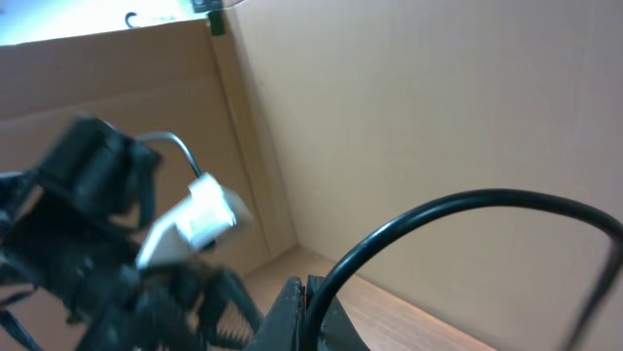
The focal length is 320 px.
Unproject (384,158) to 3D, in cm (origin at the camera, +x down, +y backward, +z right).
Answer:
(-3.4, -65.8, 16.0)

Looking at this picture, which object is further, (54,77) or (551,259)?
(54,77)

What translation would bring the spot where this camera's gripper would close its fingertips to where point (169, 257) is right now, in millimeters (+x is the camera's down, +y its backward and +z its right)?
(24, -129, -99)

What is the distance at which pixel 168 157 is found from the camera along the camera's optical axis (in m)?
0.829

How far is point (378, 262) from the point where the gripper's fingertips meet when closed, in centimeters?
75.6

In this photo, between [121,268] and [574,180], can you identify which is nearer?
[121,268]

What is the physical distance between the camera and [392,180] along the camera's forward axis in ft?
2.180

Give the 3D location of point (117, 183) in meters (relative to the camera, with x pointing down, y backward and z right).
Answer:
(0.007, -0.238, -0.145)

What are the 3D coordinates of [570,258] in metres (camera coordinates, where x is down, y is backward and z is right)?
(0.121, -0.451, 0.379)

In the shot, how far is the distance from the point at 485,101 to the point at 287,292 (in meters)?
0.489

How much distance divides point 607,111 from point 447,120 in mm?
198

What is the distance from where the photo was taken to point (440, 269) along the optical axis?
2.138 feet

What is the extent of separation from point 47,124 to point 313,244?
2.510 feet

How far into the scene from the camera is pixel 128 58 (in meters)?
0.764

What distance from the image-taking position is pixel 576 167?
0.406 metres

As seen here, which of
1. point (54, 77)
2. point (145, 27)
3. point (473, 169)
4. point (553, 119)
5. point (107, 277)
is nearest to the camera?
point (107, 277)

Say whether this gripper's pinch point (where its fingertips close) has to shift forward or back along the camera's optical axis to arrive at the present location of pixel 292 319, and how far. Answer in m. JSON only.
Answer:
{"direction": "back", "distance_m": 0.028}

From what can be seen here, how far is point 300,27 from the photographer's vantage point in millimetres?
708

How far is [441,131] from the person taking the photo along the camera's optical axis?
0.536 meters

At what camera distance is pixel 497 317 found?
1.918 ft

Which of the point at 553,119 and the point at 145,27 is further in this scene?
the point at 145,27

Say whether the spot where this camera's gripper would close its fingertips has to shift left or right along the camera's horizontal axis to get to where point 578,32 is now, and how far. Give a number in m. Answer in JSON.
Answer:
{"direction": "right", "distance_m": 0.311}

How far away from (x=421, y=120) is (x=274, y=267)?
0.673 m

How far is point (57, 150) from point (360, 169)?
58.4 cm

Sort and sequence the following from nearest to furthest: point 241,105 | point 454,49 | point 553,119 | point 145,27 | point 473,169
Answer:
point 553,119 < point 454,49 < point 473,169 < point 145,27 < point 241,105

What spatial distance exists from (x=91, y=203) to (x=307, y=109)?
0.618 m

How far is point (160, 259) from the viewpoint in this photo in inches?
8.60
